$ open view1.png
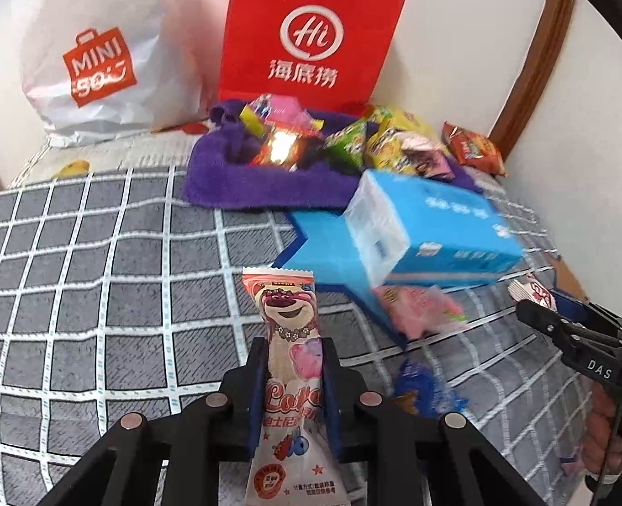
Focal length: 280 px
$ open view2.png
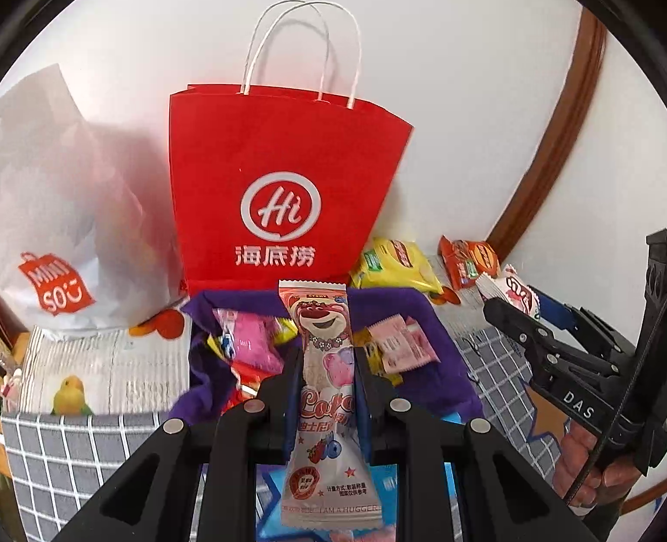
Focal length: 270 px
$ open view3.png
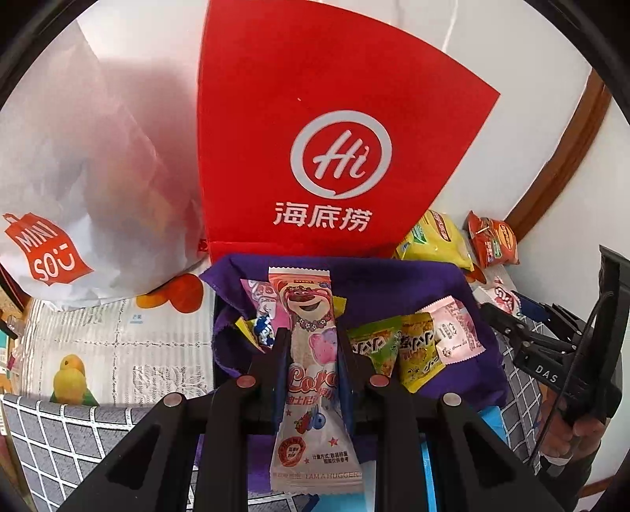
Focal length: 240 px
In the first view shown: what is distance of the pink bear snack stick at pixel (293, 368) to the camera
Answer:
0.098 m
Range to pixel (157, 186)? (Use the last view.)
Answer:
0.174 m
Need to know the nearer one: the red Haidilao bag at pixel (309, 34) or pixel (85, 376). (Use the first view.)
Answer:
pixel (85, 376)
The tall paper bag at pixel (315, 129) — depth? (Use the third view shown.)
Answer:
0.152 m
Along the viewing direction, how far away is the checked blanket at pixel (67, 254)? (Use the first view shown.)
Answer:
0.153 m
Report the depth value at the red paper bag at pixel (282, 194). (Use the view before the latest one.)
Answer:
0.257 m
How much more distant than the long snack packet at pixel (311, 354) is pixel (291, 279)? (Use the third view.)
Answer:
0.034 m
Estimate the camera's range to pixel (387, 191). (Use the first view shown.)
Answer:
0.200 m
